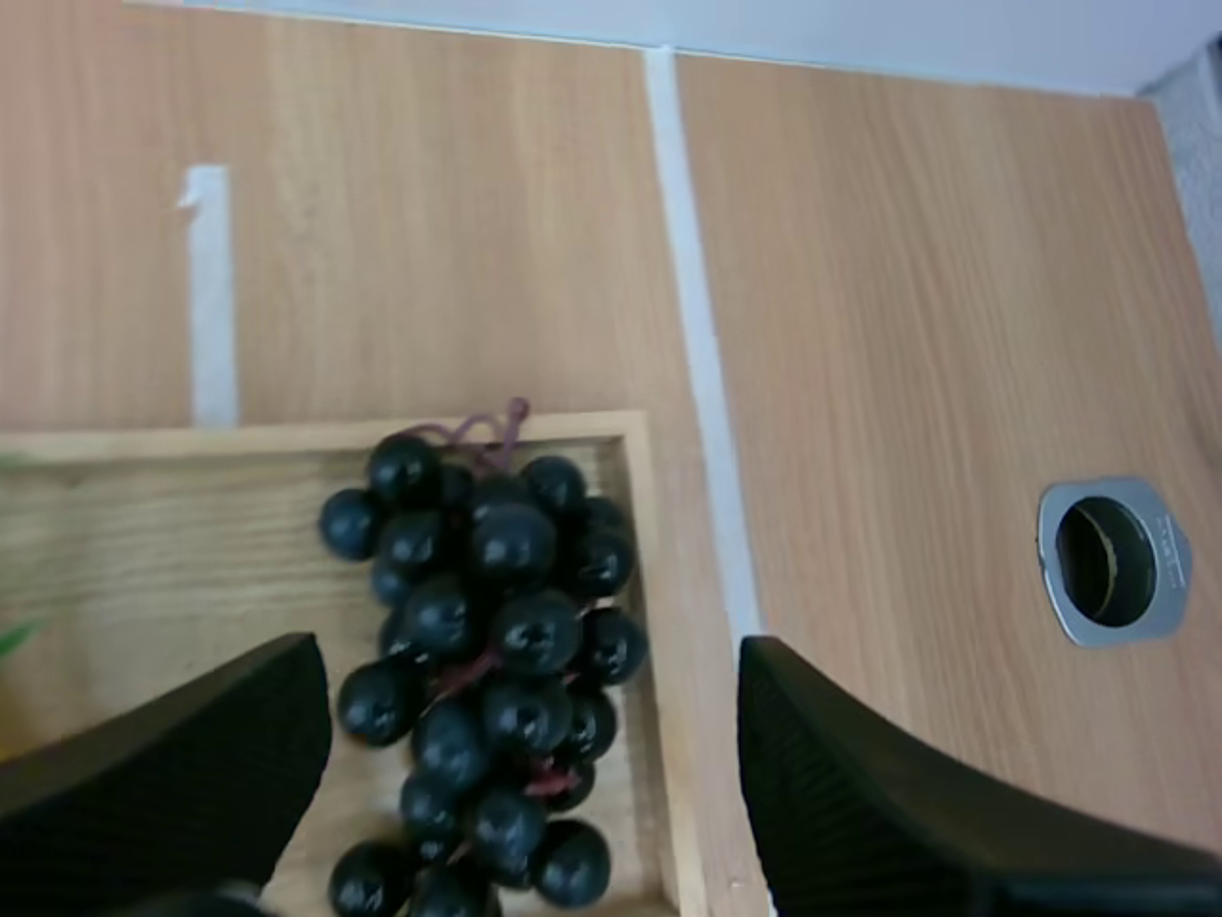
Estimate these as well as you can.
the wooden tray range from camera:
0.207m
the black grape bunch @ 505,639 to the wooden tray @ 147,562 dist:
0.113m
